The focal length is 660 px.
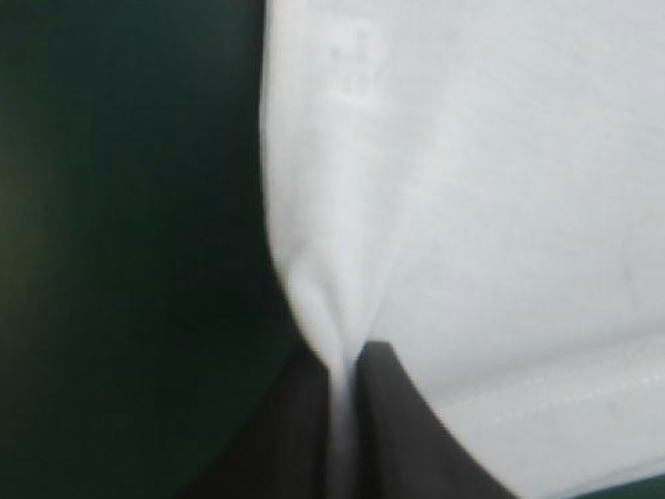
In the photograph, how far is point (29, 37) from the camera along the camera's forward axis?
0.158 meters

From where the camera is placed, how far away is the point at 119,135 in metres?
0.165

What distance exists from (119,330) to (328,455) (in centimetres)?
9.3

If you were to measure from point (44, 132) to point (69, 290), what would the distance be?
1.60 inches

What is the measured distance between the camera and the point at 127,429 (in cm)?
18.3

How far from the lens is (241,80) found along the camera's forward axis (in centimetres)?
16.6

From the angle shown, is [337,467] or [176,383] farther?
[176,383]

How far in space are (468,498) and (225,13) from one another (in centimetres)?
13.1

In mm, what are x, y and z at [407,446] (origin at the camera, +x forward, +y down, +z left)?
(83, 24, -9)

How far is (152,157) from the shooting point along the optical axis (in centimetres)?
16.8

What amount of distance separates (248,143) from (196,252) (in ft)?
0.105

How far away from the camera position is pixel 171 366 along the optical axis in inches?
7.12

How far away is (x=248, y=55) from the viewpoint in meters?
0.164

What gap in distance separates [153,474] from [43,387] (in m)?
0.038

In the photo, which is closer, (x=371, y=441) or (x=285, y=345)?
(x=371, y=441)

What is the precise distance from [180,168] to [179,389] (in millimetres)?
60

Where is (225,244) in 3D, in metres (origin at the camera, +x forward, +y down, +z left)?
(0.175, -0.001, 0.028)

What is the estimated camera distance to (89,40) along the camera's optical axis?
0.160 metres

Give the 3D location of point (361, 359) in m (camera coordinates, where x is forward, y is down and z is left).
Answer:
(0.108, 0.018, -0.005)

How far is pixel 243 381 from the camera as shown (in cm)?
18.5

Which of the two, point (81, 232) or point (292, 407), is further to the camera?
point (81, 232)
